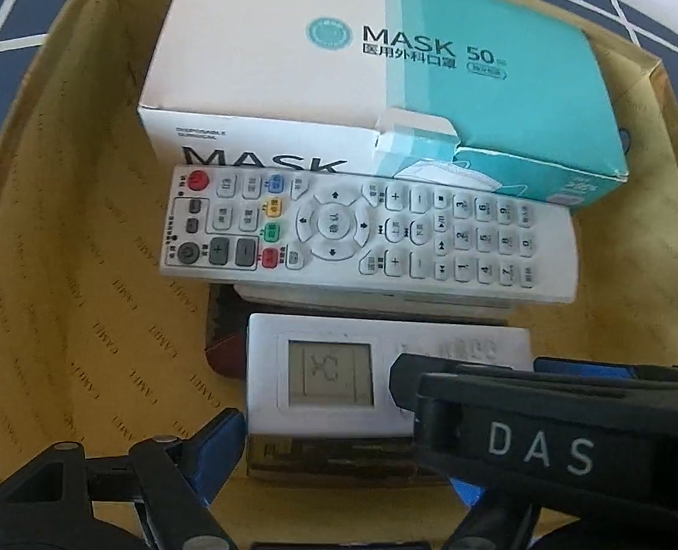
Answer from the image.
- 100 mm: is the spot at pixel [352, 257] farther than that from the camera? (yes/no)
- Yes.
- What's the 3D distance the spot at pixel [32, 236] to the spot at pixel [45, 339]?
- Roughly 50 mm.
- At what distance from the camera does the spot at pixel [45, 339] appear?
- I'd estimate 175 mm.
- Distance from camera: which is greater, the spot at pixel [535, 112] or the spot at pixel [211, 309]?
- Looks like the spot at pixel [211, 309].
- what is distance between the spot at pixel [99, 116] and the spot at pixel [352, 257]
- Roughly 162 mm.
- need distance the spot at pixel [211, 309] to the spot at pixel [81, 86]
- It comes to 126 mm.
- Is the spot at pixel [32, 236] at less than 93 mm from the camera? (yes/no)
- No.
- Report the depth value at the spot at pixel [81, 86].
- I'd say 175 mm.
